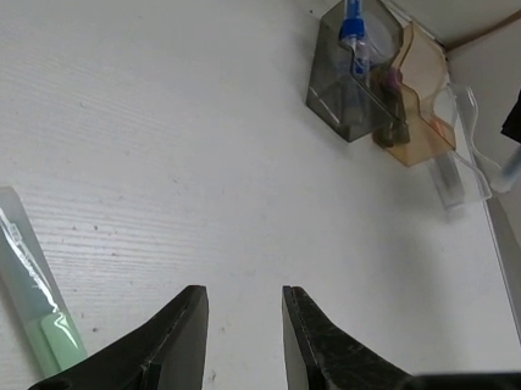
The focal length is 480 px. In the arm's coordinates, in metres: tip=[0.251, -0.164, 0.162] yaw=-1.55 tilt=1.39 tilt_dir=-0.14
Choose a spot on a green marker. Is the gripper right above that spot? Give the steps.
Green marker: at (56, 344)
Going straight down, the gripper lands at: (59, 366)
Gap right in the picture ≈ -0.006 m
Gap up in the picture ≈ 0.010 m
Picture right, in the arm's axes = (cos(yaw), sin(yaw)) = (cos(-1.55), sin(-1.55)) = (0.021, -1.000)
Picture up, in the arm's axes = (-sin(yaw), cos(yaw)) = (1.000, 0.021)
Move = gap right × picture right + gap up × picture up = -0.006 × (0.021, -1.000) + 0.010 × (1.000, 0.021) = (0.010, 0.006) m
New position = tip + move = (0.251, -0.164) + (0.010, 0.006) = (0.261, -0.158) m
Length of the move = √(0.010² + 0.006²) = 0.012 m
Lined up (within 0.02 m)? 0.012 < 0.02, so yes
